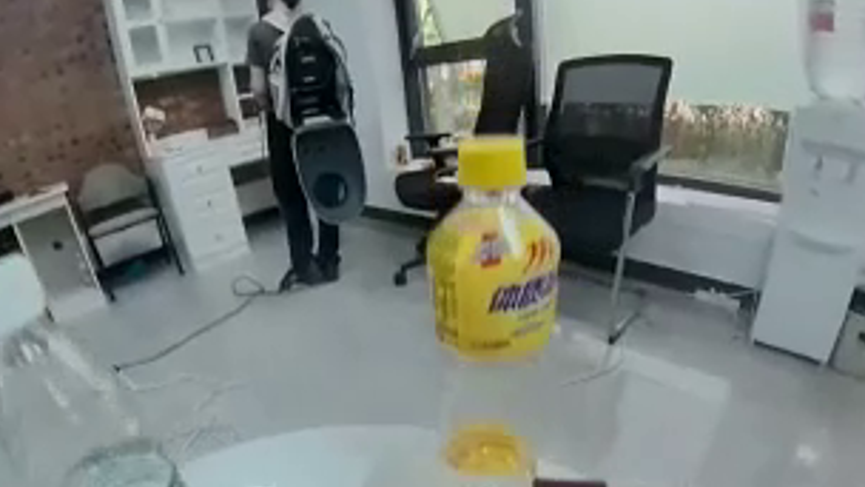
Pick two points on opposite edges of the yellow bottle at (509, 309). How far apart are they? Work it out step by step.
Physical span ≈ 5.8 cm
Edges: (436, 309), (556, 309)
Span in pixels = 556 − 436 = 120 px
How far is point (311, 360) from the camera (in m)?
1.674
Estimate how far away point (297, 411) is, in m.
1.421
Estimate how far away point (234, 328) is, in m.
1.979
